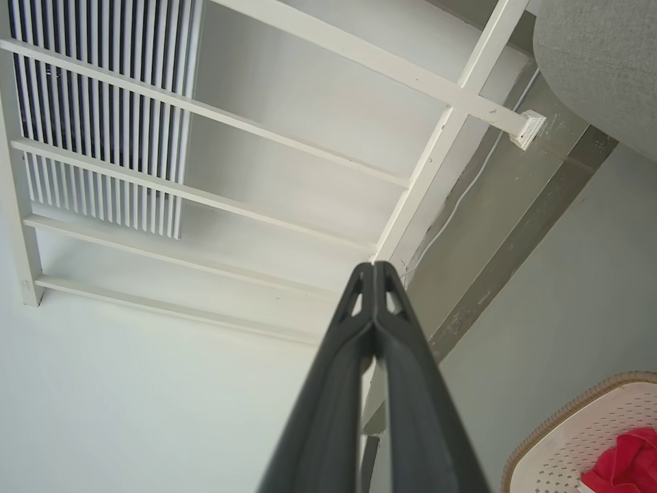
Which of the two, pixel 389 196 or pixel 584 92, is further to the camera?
pixel 389 196

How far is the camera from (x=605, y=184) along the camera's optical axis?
51.4 cm

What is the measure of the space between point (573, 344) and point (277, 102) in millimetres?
837

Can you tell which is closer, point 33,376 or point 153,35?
point 153,35

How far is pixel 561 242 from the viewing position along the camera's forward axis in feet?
1.881

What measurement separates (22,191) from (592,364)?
117.2 centimetres

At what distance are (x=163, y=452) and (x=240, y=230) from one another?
65.0 centimetres

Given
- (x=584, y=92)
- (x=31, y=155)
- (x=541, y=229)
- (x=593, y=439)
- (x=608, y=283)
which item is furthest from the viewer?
(x=31, y=155)

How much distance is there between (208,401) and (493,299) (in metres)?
0.828

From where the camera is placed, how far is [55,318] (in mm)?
948

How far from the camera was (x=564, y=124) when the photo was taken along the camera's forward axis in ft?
1.805

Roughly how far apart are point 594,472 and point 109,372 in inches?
42.89

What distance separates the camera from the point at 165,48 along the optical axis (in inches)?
26.47

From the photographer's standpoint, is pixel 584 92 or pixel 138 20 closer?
pixel 584 92

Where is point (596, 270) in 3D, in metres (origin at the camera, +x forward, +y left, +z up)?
(0.493, -0.431, -0.039)

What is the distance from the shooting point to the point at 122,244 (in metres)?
0.873

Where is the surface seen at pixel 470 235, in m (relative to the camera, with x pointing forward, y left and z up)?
(0.755, -0.334, 0.025)

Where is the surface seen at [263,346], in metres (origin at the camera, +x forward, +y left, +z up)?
(1.038, 0.192, -0.302)

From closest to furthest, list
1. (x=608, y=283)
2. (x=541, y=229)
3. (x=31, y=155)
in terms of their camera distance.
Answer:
(x=608, y=283) → (x=541, y=229) → (x=31, y=155)

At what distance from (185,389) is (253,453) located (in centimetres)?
27.5

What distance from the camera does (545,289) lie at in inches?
22.87

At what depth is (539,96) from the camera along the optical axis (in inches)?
25.27

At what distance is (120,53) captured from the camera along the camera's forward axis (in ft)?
2.183
